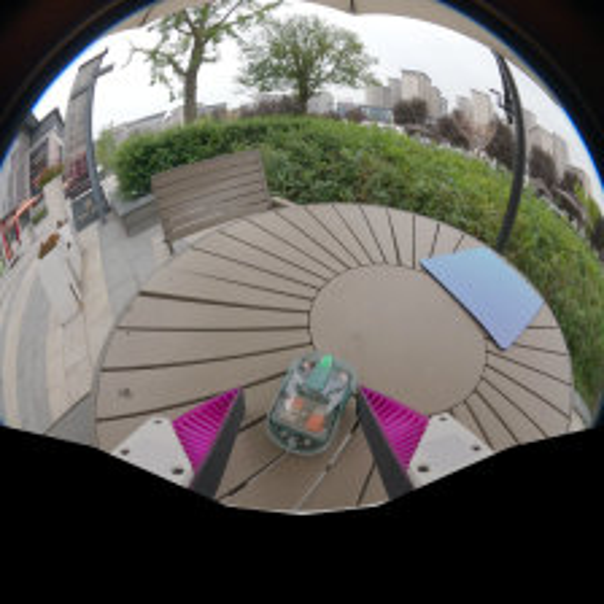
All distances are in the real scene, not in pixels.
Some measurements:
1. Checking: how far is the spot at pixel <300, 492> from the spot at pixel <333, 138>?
Around 2891 millimetres.
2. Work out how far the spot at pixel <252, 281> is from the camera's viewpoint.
Around 328 millimetres.
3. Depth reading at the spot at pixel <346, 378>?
Around 194 millimetres.
